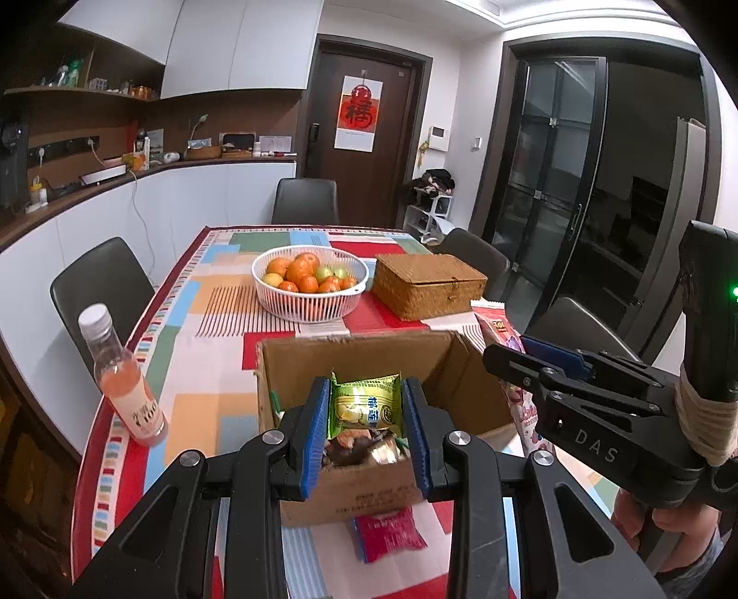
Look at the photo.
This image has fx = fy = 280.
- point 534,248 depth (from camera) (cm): 150.3
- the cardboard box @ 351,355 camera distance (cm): 30.5
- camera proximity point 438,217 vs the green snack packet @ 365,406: green snack packet @ 365,406
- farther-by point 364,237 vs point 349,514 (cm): 85.2
